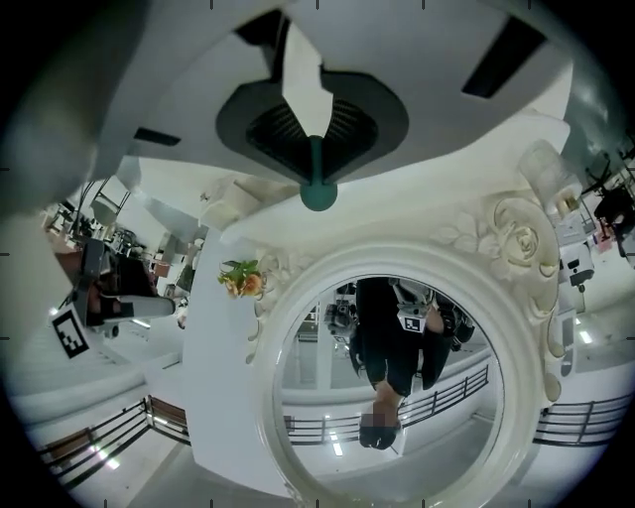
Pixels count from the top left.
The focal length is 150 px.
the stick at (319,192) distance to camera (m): 0.11
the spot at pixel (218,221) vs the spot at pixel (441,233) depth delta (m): 0.18
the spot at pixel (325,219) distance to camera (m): 0.29
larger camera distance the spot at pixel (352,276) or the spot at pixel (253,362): spot at pixel (253,362)
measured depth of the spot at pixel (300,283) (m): 0.31
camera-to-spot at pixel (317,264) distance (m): 0.30
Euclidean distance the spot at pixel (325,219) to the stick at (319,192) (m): 0.18
